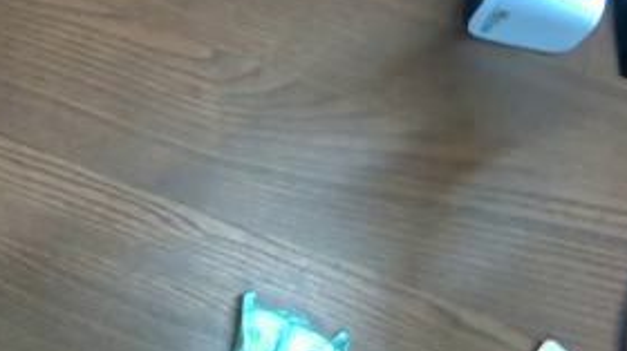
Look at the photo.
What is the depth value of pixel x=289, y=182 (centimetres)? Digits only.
55
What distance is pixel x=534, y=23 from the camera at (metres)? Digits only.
0.57
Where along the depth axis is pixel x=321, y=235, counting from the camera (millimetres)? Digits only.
546
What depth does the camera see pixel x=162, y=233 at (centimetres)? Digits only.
52
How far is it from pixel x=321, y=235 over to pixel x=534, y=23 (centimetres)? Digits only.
23
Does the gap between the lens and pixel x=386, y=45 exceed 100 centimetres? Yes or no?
No
